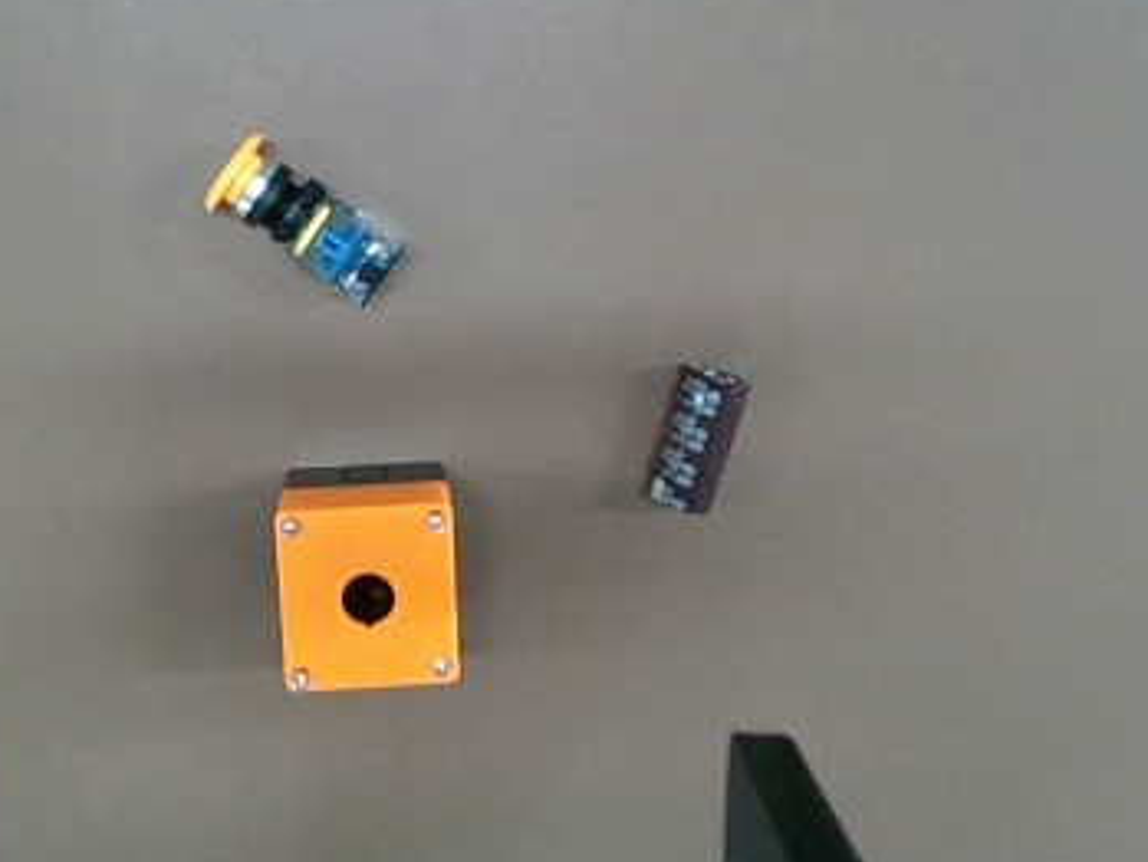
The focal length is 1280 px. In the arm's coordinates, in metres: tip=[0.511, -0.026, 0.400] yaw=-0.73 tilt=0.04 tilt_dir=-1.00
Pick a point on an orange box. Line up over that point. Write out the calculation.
Orange box: at (363, 534)
Spot straight below the gripper: (377, 321)
Gap right in the picture: about -0.006 m
Gap up in the picture: about -0.078 m
Picture right, in the arm's axes = (cos(yaw), sin(yaw)) = (cos(-0.73), sin(-0.73)) = (0.745, -0.667)
Picture up, in the arm's axes = (-sin(yaw), cos(yaw)) = (0.667, 0.745)
Move = gap right * picture right + gap up * picture up = -0.006 * (0.745, -0.667) + (-0.078) * (0.667, 0.745) = (-0.056, -0.054) m
Goal = tip + move = (0.511, -0.026) + (-0.056, -0.054) = (0.455, -0.080) m
Distance to move = sqrt((-0.056)^2 + (-0.054)^2) = 0.078 m
Lined up to begin with (within 0.02 m)? 0.078 >= 0.02, so no
